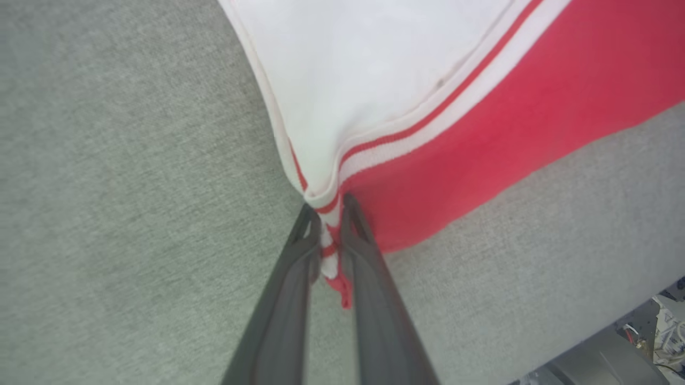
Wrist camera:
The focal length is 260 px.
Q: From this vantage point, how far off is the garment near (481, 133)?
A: ~10.8 centimetres.
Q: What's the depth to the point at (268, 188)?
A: ~10.5 centimetres.
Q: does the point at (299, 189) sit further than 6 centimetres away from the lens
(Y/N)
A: Y.
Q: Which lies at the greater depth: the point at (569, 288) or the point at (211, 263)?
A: The point at (569, 288).
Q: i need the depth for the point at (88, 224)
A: ~10.0 centimetres.
